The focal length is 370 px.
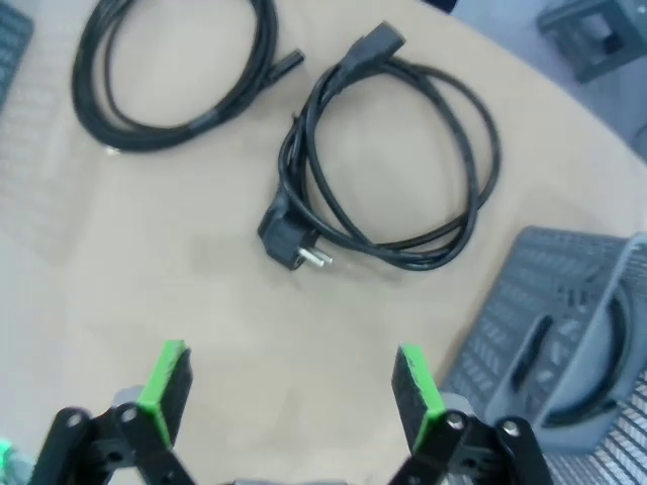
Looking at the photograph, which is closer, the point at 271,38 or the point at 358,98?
the point at 271,38

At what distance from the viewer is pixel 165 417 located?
92 millimetres

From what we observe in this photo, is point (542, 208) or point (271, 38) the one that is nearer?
point (271, 38)

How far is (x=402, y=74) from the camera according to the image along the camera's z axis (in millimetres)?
241

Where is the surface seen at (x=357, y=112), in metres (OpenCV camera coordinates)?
(0.024, -0.100, 0.254)

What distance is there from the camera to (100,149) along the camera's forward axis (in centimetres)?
24.7

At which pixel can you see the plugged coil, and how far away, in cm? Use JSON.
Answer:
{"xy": [302, 162], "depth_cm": 24.4}

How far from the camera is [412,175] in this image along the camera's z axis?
0.264m

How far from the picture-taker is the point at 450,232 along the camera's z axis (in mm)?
272

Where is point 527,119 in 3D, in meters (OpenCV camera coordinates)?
(0.169, -0.109, 0.259)

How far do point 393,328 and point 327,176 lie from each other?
0.424ft

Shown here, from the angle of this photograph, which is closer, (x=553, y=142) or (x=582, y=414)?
(x=553, y=142)

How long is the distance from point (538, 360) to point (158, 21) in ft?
1.193

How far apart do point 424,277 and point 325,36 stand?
199 millimetres

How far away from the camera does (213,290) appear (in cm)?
27.1

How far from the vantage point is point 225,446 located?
29.7 centimetres

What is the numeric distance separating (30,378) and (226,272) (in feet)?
0.850

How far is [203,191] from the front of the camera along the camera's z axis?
25.8cm
